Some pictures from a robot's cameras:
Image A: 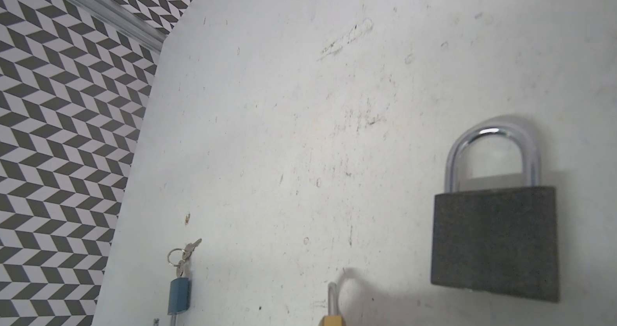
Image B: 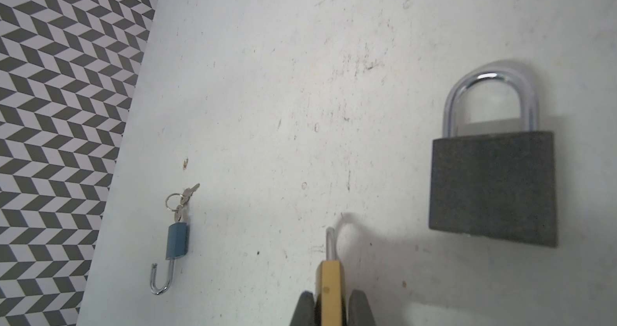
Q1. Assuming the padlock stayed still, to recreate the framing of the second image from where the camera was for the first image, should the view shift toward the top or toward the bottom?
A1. toward the bottom

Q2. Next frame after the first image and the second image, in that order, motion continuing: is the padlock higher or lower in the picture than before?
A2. higher

